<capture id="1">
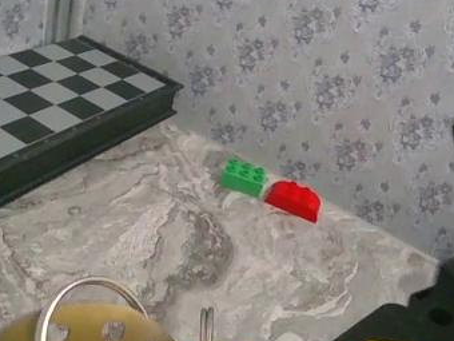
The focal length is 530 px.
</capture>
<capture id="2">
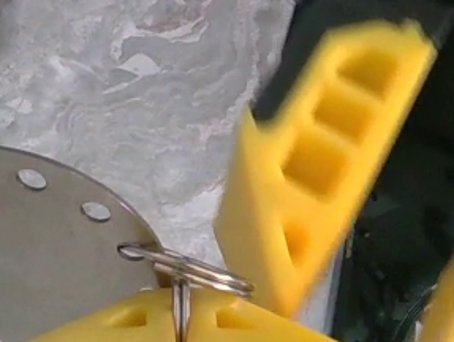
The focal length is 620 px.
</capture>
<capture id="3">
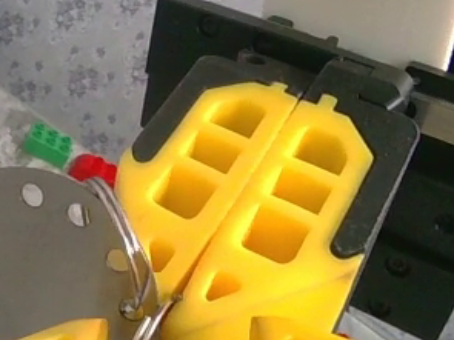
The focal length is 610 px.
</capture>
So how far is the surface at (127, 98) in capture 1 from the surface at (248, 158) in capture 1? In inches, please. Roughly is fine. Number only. 8
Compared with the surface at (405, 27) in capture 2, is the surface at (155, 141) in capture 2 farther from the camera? Yes.
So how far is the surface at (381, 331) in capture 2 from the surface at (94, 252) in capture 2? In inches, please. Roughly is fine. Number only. 16
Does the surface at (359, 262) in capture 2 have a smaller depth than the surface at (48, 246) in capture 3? No.
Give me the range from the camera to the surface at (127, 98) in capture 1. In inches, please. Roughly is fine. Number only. 25
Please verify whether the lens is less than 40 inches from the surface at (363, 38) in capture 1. Yes.
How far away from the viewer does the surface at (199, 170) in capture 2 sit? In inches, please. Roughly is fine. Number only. 17
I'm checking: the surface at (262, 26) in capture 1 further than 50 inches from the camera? No.
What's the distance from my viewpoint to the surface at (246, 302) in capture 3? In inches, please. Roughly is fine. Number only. 4
